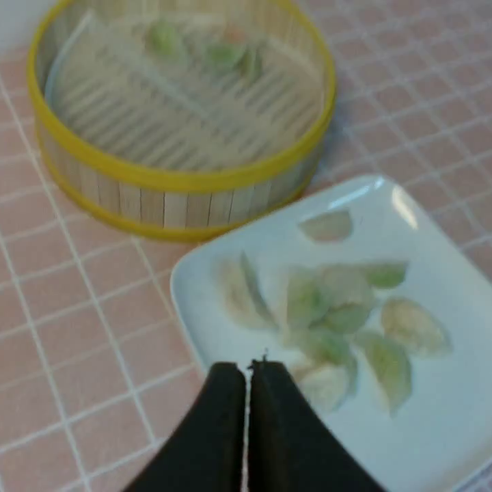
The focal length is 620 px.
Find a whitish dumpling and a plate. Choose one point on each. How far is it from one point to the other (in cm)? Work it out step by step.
Whitish dumpling: pixel (411, 326), depth ≈ 47.6 cm
Plate: pixel (487, 388), depth ≈ 46.1 cm
Offset in the image plane ≈ 6.8 cm
Depth offset = 47.6 - 46.1 = 1.5 cm
Total distance = sqrt(offset in the image plane^2 + depth offset^2) = sqrt(6.8^2 + 1.5^2) = 7.0 cm
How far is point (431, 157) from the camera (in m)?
0.602
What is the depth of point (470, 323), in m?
0.492
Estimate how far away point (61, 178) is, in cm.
49.9
